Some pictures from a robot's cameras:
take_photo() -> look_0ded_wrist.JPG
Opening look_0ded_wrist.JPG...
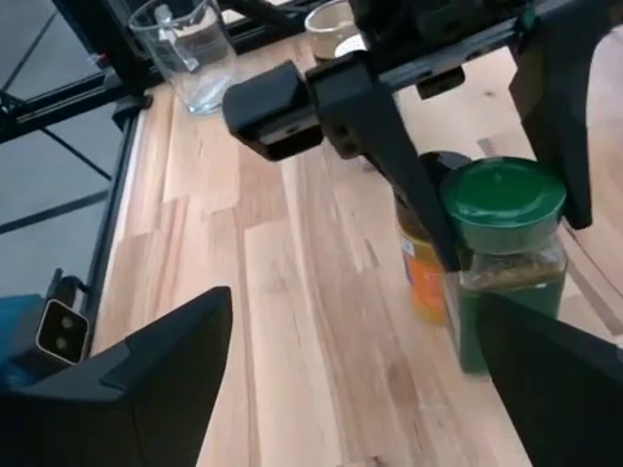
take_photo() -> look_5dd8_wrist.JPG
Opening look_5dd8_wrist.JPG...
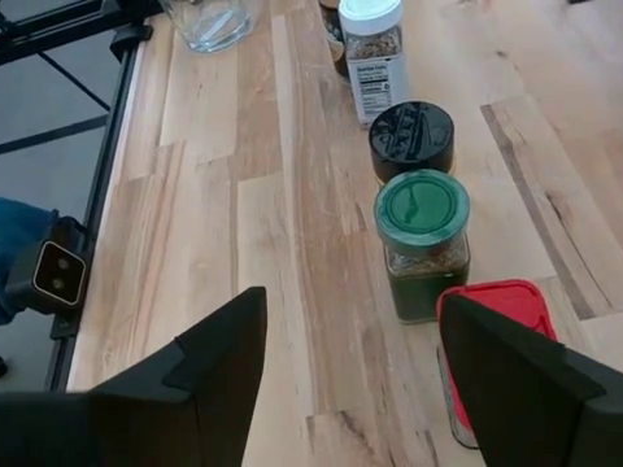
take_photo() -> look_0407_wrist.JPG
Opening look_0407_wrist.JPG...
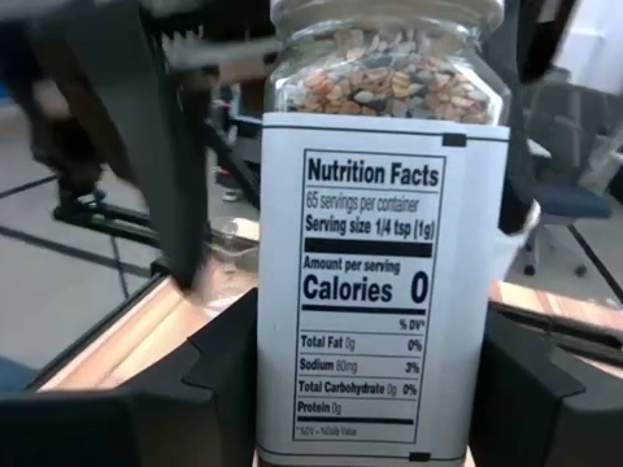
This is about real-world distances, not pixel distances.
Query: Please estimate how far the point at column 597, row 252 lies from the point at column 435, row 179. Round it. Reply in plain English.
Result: Somewhere around 355cm.
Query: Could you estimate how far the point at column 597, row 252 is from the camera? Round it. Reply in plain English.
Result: The point at column 597, row 252 sits about 297cm away.
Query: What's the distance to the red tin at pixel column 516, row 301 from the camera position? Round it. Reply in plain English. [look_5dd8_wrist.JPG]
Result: 19cm from the camera.
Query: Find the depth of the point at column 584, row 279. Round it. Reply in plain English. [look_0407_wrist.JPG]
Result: Around 257cm.
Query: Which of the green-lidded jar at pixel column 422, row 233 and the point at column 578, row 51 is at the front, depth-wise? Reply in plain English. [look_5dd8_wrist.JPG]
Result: Going with the green-lidded jar at pixel column 422, row 233.
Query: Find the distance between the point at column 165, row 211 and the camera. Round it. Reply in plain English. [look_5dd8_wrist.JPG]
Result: Estimated at 39cm.
